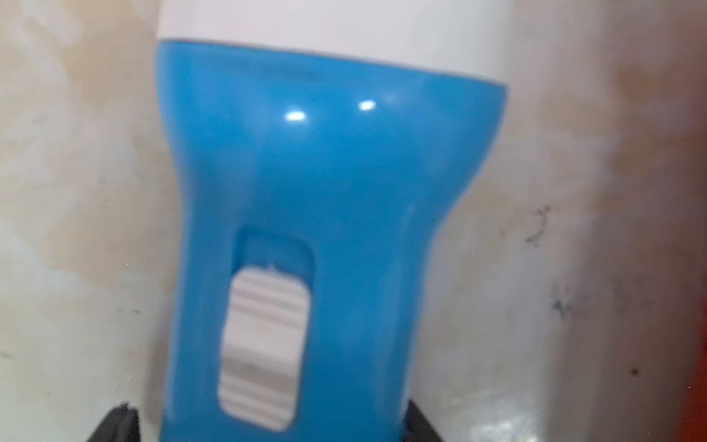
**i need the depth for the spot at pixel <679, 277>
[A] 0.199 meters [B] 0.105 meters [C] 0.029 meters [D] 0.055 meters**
B

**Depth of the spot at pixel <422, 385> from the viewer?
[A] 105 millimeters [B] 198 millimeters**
A

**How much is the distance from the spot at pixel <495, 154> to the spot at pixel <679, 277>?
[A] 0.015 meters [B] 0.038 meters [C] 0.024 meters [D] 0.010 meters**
B

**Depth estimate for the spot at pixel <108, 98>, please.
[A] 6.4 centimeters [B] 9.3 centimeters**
B

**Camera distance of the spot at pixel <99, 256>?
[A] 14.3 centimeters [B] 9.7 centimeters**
B

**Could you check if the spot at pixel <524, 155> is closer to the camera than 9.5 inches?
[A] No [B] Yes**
B

